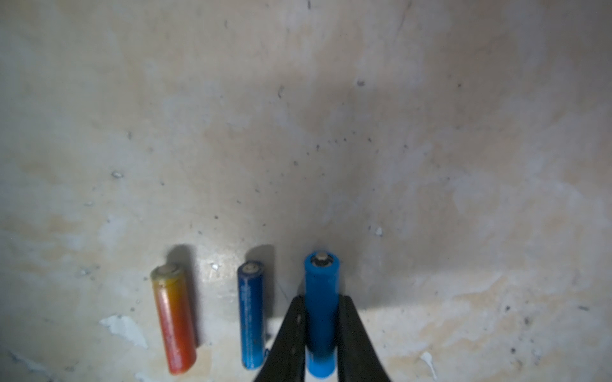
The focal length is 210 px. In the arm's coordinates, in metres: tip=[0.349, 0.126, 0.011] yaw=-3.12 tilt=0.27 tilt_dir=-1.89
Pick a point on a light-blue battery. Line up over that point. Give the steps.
Light-blue battery: pixel (320, 317)
Spot straight below the gripper: (312, 310)
Error right in the picture ≈ 0.001 m
Error up in the picture ≈ 0.008 m, ignoring height (the point only appears below the landing spot because of the viewpoint)
Picture right, in the arm's axes = (cos(yaw), sin(yaw)) = (cos(-3.12), sin(-3.12)) = (-1.000, -0.022)
Picture up, in the arm's axes = (-sin(yaw), cos(yaw)) = (0.022, -1.000)
Move = error right · picture right + error up · picture up = 0.001 · (-1.000, -0.022) + 0.008 · (0.022, -1.000) = (-0.001, -0.008) m
Goal = tip + move = (0.349, 0.126) + (-0.001, -0.008) = (0.348, 0.118) m
Distance to move = √((-0.001)² + (-0.008)²) = 0.008 m
Lined up before moving (within 0.02 m)? 0.008 < 0.02, so yes
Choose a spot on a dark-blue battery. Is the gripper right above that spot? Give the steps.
Dark-blue battery: pixel (250, 314)
Spot straight below the gripper: (312, 310)
Error right in the picture ≈ -0.025 m
Error up in the picture ≈ 0.008 m
Picture right, in the arm's axes = (cos(yaw), sin(yaw)) = (cos(-3.12), sin(-3.12)) = (-1.000, -0.022)
Picture up, in the arm's axes = (-sin(yaw), cos(yaw)) = (0.022, -1.000)
Move = error right · picture right + error up · picture up = -0.025 · (-1.000, -0.022) + 0.008 · (0.022, -1.000) = (0.025, -0.007) m
Goal = tip + move = (0.349, 0.126) + (0.025, -0.007) = (0.374, 0.119) m
Distance to move = √(0.025² + (-0.007)²) = 0.026 m
Lined up (within 0.02 m)? 0.026 ≥ 0.02, so no
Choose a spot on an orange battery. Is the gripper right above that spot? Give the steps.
Orange battery: pixel (174, 317)
Spot straight below the gripper: (312, 310)
Error right in the picture ≈ -0.053 m
Error up in the picture ≈ 0.008 m, ignoring height (the point only appears below the landing spot because of the viewpoint)
Picture right, in the arm's axes = (cos(yaw), sin(yaw)) = (cos(-3.12), sin(-3.12)) = (-1.000, -0.022)
Picture up, in the arm's axes = (-sin(yaw), cos(yaw)) = (0.022, -1.000)
Move = error right · picture right + error up · picture up = -0.053 · (-1.000, -0.022) + 0.008 · (0.022, -1.000) = (0.053, -0.007) m
Goal = tip + move = (0.349, 0.126) + (0.053, -0.007) = (0.402, 0.119) m
Distance to move = √(0.053² + (-0.007)²) = 0.053 m
Lined up (within 0.02 m)? 0.053 ≥ 0.02, so no
